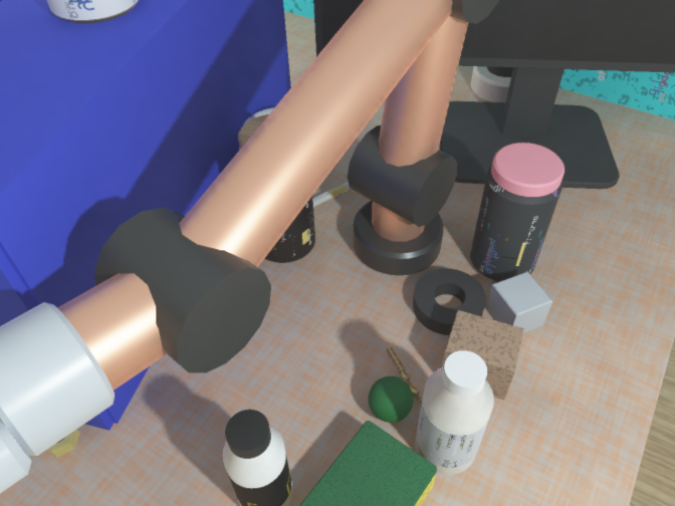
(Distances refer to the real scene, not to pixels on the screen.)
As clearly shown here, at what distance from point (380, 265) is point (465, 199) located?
0.162 meters

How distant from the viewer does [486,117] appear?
0.814m

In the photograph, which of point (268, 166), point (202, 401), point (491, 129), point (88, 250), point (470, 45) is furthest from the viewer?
point (491, 129)

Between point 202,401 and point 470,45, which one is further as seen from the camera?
point 470,45

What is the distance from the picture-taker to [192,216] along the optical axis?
372mm

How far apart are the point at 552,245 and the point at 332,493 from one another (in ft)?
1.244

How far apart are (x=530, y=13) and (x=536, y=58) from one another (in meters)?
0.057

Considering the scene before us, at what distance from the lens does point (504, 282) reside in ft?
1.895

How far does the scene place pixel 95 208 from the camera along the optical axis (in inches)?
17.37

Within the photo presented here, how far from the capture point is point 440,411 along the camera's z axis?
0.432 m

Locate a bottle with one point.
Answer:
(256, 461)

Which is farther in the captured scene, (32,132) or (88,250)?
(88,250)

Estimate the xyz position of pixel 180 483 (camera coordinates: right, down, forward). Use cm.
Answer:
(-13.0, 19.1, 49.4)

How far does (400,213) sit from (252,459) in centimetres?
27.5

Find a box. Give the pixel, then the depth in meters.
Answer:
(489, 346), 0.517 meters

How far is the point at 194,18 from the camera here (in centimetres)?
53.0

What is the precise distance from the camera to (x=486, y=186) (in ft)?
1.864

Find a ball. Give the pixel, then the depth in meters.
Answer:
[391, 399], 0.500 meters

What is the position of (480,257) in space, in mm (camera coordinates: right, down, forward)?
(150, 5, 619)

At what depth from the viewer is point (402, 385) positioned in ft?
1.670
